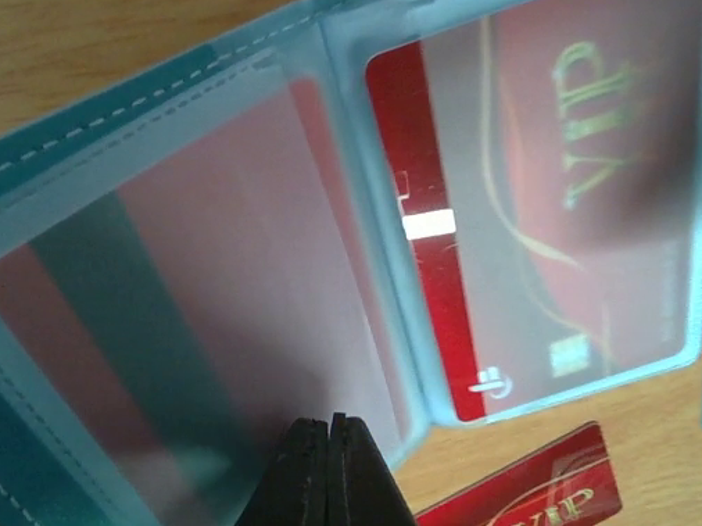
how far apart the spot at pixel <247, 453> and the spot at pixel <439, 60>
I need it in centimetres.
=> About 7.2 cm
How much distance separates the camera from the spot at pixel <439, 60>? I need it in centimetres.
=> About 8.2 cm
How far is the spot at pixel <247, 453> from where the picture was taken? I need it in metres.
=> About 0.094 m
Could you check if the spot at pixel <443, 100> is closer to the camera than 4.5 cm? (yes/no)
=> No
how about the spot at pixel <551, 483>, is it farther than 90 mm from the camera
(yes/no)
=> Yes
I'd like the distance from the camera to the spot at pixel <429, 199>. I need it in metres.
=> About 0.094 m
